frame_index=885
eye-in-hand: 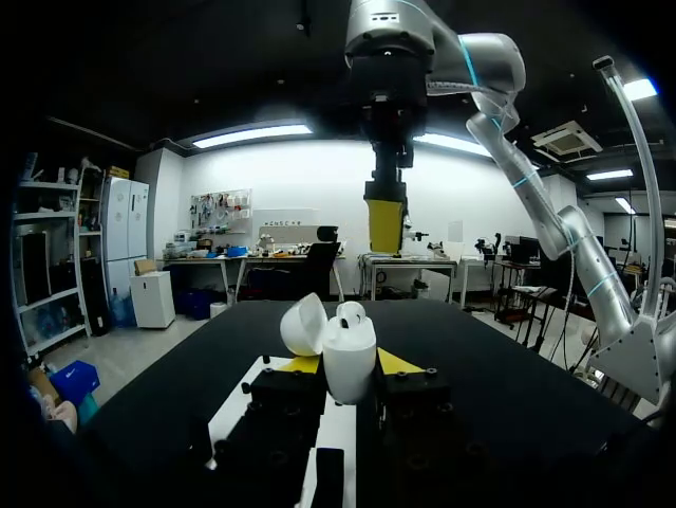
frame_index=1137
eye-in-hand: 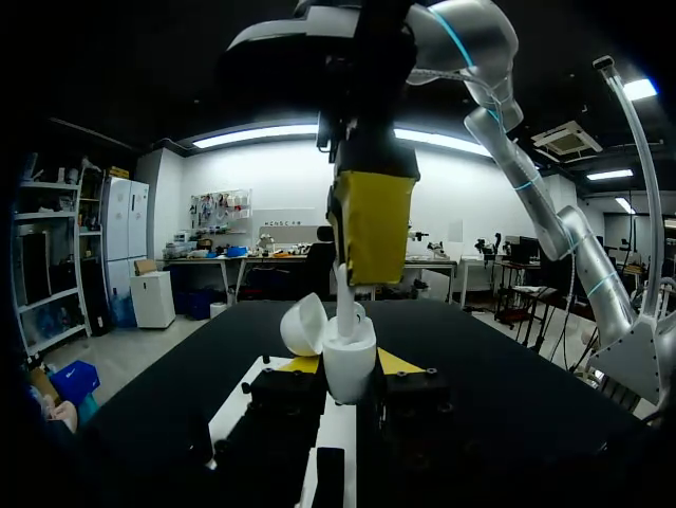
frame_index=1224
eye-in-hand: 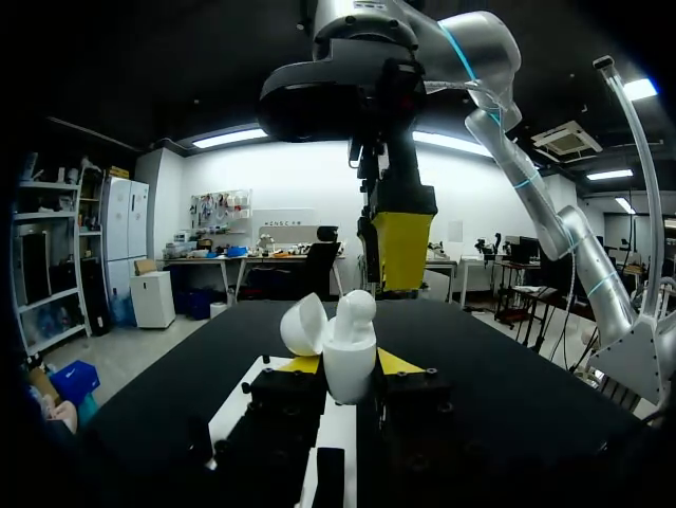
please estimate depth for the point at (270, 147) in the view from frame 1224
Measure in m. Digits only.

2.89

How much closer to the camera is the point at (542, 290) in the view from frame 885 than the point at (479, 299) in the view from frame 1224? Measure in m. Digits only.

2.56

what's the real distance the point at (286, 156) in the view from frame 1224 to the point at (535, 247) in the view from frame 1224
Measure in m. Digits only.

4.47

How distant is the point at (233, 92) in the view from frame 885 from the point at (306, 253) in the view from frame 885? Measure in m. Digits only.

2.58

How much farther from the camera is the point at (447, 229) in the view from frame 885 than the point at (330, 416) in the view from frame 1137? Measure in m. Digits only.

2.94

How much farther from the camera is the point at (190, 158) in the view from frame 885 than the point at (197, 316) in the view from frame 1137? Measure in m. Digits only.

0.55

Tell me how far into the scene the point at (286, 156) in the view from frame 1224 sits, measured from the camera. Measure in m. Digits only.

2.92

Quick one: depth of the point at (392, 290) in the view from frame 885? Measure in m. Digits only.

2.96

